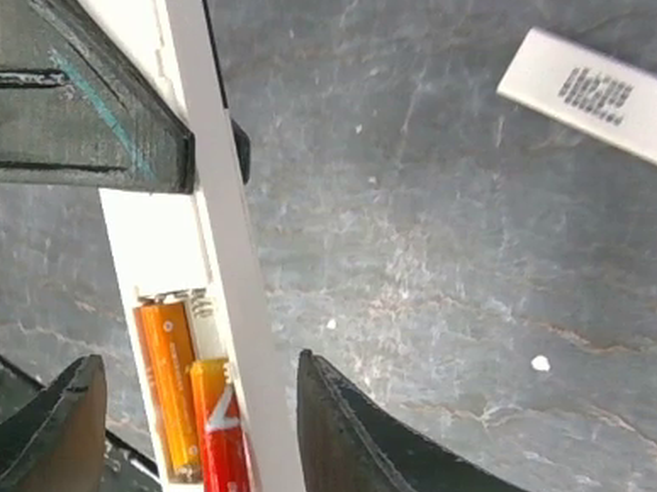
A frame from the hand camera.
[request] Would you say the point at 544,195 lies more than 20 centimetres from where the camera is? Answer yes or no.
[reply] Yes.
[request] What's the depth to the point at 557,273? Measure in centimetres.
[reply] 33.0 centimetres.
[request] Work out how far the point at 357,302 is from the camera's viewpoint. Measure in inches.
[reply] 14.5 inches.
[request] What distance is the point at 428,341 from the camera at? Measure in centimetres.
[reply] 35.2 centimetres.
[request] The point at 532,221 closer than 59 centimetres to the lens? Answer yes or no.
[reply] Yes.
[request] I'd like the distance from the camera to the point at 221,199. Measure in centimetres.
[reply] 16.8 centimetres.
